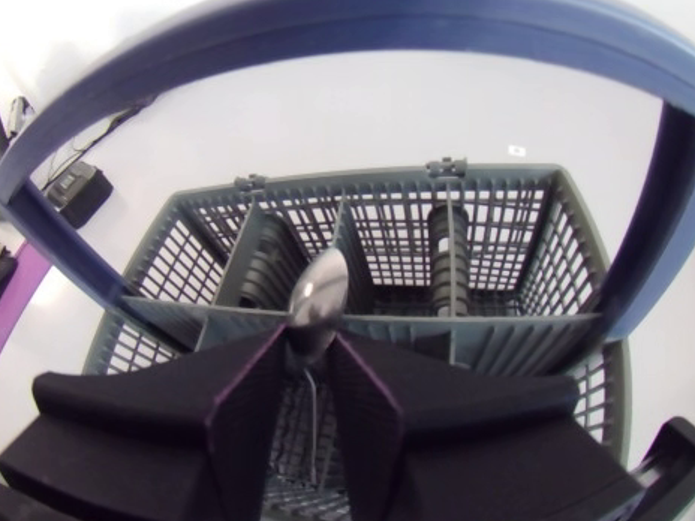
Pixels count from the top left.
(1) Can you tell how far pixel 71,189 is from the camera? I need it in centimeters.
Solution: around 42.4 cm
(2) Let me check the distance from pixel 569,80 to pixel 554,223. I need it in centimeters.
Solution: around 38.0 cm
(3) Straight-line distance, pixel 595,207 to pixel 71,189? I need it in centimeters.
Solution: around 71.2 cm
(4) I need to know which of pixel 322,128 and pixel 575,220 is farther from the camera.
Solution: pixel 322,128
